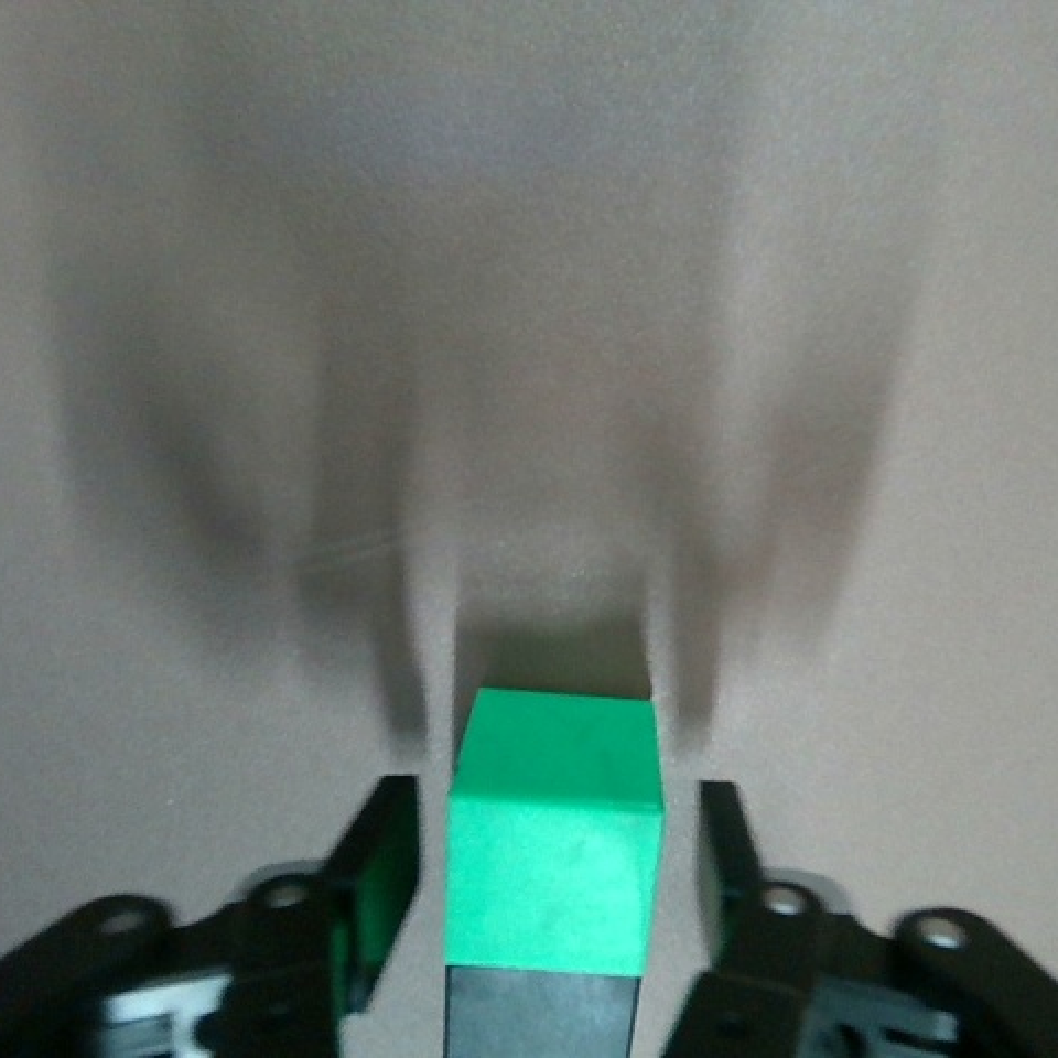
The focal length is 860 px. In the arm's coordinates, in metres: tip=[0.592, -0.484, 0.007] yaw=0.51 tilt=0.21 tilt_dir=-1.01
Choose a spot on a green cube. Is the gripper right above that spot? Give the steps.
Green cube: pixel (552, 847)
Where the gripper would land: (557, 861)
Error right in the image: about 0.001 m
Error up in the image: about 0.022 m
Image right, in the arm's axes = (cos(yaw), sin(yaw)) = (cos(0.51), sin(0.51)) = (0.873, 0.488)
Image up, in the arm's axes = (-sin(yaw), cos(yaw)) = (-0.488, 0.873)
Move = error right * image right + error up * image up = 0.001 * (0.873, 0.488) + 0.022 * (-0.488, 0.873) = (-0.010, 0.020) m
Goal = tip + move = (0.592, -0.484) + (-0.010, 0.020) = (0.582, -0.464) m
Length of the move = sqrt((-0.010)^2 + 0.020^2) = 0.022 m
Lined up (within 0.02 m)? 0.022 >= 0.02, so no
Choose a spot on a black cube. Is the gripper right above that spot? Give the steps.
Black cube: pixel (538, 1012)
Where the gripper would land: (557, 861)
Error right in the image: about -0.002 m
Error up in the image: about -0.012 m
Image right, in the arm's axes = (cos(yaw), sin(yaw)) = (cos(0.51), sin(0.51)) = (0.873, 0.488)
Image up, in the arm's axes = (-sin(yaw), cos(yaw)) = (-0.488, 0.873)
Move = error right * image right + error up * image up = -0.002 * (0.873, 0.488) + (-0.012) * (-0.488, 0.873) = (0.004, -0.011) m
Goal = tip + move = (0.592, -0.484) + (0.004, -0.011) = (0.596, -0.495) m
Length of the move = sqrt(0.004^2 + (-0.011)^2) = 0.012 m
Lined up (within 0.02 m)? 0.012 < 0.02, so yes
